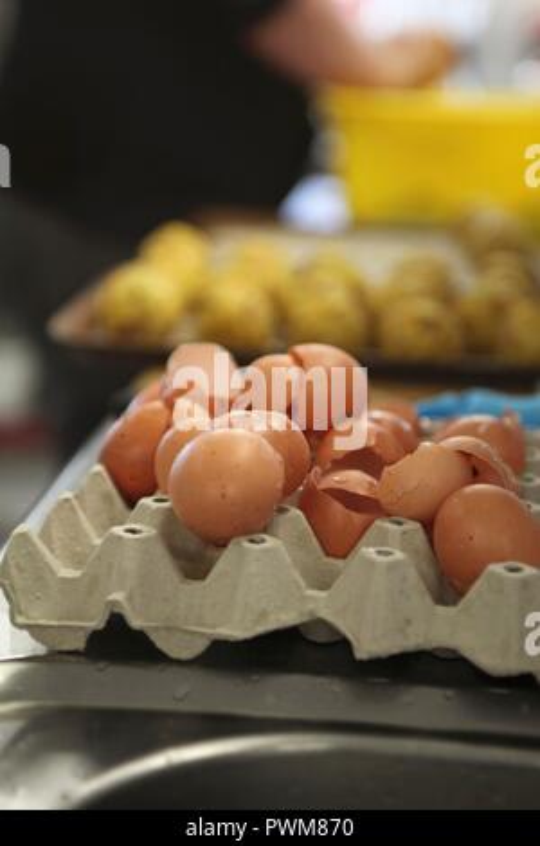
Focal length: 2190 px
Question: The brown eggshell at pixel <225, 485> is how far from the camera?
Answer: 88 centimetres

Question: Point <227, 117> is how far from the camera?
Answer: 190 centimetres

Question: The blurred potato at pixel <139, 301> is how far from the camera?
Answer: 139 centimetres

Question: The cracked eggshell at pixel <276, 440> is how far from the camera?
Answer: 91 centimetres

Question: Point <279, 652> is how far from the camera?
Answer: 89 centimetres

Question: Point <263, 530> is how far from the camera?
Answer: 91 centimetres

